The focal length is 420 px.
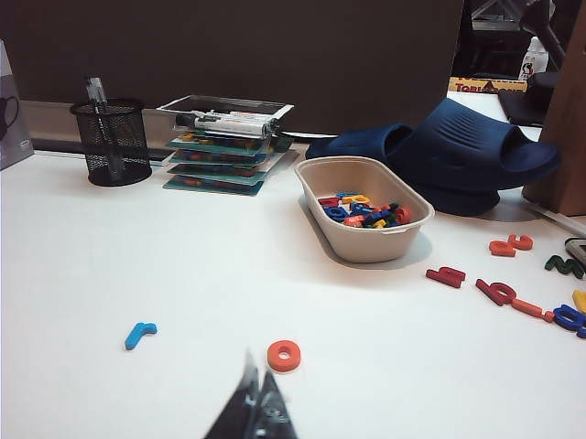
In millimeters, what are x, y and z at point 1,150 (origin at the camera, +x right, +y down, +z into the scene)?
(-429, -98, 603)

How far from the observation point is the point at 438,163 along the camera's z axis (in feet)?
1.601

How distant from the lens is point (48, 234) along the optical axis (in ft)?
1.479

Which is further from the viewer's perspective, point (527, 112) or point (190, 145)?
point (527, 112)

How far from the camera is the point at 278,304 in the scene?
0.357 metres

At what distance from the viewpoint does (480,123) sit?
0.492 meters

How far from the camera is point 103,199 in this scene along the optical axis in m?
0.528

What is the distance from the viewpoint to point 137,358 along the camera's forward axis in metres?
0.302

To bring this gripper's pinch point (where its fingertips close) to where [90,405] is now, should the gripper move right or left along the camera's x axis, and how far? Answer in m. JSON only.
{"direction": "left", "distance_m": 0.124}

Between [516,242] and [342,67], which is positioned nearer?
[516,242]

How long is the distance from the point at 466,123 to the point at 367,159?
0.398ft

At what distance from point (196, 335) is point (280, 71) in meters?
0.477

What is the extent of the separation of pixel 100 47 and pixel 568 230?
2.432 feet

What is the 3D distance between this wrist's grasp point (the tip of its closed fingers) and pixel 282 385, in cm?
20.3

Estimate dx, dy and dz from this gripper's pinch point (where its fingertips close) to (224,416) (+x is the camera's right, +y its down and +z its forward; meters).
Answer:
(-0.037, 0.086, 0.164)

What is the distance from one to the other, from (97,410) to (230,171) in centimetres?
36.2

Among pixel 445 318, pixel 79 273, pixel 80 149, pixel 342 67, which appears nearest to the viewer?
pixel 445 318

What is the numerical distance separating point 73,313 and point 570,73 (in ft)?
1.829

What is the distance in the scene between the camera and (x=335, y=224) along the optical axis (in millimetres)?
384

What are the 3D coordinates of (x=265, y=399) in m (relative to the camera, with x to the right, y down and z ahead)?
(-0.007, 0.037, 0.085)

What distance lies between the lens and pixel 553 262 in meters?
0.411

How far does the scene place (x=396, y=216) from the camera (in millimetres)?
447

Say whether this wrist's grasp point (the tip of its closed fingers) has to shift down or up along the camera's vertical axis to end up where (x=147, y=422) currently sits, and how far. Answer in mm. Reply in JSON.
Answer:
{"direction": "down", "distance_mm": 89}

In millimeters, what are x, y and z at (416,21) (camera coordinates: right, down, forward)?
(169, -282, 600)

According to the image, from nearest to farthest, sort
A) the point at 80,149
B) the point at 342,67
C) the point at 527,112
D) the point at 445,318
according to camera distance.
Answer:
the point at 445,318 → the point at 342,67 → the point at 80,149 → the point at 527,112

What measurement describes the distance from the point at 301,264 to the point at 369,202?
15.5 centimetres

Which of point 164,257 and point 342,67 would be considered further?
point 342,67
